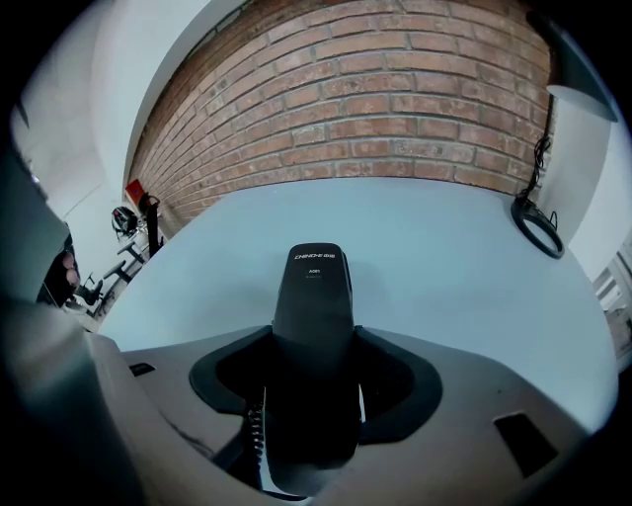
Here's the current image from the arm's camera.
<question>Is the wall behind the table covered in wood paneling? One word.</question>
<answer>No</answer>
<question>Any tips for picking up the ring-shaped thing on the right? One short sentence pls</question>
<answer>Grip it by the rim and take care not to snag or tug the attached cable.</answer>
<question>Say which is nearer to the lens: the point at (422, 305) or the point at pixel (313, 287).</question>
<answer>The point at pixel (313, 287)</answer>
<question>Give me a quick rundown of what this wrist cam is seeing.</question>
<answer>It's a fisheye view over a smooth, pale tabletop with a wall behind it. A dark gripper with a long black piece in the middle fills the lower center. A black ring-shaped item with a cable sits near the right edge of the table, and there's some room clutter off to the left.</answer>
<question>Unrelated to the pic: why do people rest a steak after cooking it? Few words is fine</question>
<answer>So it keeps its juices when cut.</answer>
